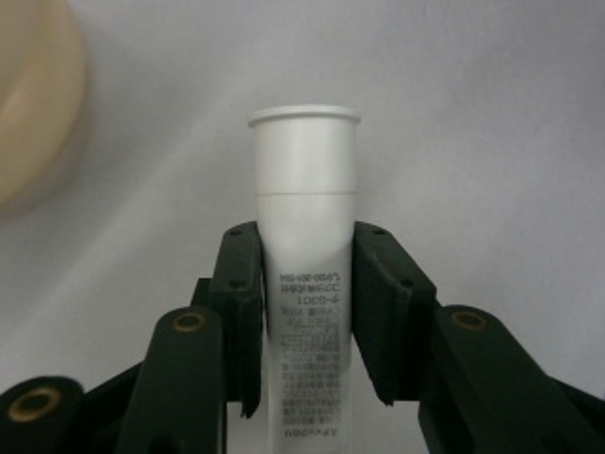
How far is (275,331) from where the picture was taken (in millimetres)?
85

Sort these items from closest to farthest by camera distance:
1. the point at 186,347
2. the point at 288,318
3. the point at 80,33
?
the point at 186,347 < the point at 288,318 < the point at 80,33

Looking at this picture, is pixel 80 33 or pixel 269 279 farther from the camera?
pixel 80 33

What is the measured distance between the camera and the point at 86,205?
0.138 meters

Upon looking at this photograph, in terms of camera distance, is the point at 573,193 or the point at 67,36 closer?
the point at 67,36

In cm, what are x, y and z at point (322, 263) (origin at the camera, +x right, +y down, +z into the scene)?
(0.4, 0.7, 8.3)

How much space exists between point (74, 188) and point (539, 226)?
0.169 meters

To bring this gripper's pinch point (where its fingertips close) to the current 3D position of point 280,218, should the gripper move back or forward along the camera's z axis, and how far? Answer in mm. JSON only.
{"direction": "back", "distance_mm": 32}

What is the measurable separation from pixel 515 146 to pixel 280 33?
10.1cm

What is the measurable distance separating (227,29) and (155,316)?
11.2 cm

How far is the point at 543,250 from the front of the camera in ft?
0.513

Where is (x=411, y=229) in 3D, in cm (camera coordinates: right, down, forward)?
(3.9, 0.1, 15.1)

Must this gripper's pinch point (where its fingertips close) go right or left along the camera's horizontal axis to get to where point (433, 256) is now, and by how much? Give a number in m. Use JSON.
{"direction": "right", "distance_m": 0.046}

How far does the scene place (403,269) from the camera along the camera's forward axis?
80 mm

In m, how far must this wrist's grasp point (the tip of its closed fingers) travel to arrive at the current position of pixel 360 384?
0.047

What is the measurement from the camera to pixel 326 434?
0.086m

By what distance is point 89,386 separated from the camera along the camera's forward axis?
126 millimetres

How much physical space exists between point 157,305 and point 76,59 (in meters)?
0.087

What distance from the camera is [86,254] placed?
0.135 metres

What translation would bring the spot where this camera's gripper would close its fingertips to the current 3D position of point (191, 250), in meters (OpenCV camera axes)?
(-0.039, 0.001, 0.026)

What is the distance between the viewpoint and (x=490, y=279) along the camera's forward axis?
151mm

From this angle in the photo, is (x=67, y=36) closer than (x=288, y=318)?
No

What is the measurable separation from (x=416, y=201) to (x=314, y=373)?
0.089m

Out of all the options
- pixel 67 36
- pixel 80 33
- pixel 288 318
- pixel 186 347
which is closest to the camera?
pixel 186 347

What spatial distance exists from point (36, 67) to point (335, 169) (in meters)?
0.092

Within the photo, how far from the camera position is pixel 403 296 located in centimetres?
7.3

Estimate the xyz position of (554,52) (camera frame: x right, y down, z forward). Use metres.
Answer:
(0.103, -0.071, 0.175)
